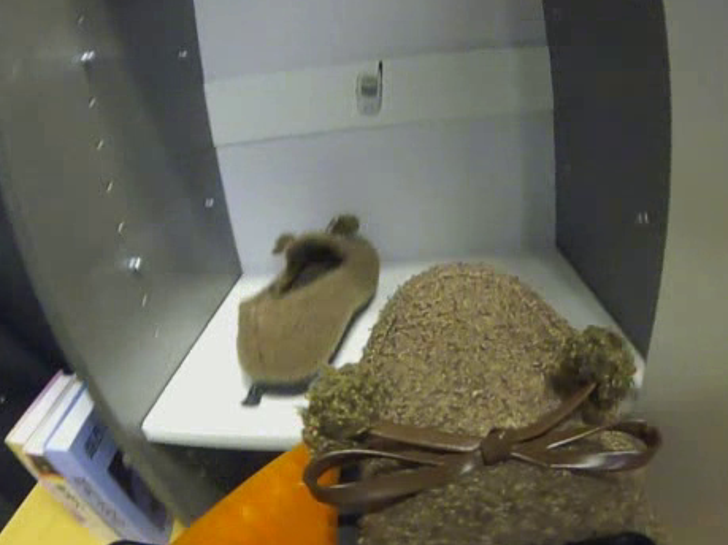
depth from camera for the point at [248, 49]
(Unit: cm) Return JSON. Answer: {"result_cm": 46.4}
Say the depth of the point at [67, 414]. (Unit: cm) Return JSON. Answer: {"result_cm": 43.9}
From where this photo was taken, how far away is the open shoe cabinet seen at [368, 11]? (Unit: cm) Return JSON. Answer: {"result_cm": 44.0}
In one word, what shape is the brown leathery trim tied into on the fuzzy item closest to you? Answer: Bow
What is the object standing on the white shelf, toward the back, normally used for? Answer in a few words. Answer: Wearing on a foot
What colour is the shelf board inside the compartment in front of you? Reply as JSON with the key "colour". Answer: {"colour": "white"}
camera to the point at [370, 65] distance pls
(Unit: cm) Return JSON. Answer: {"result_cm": 46.6}
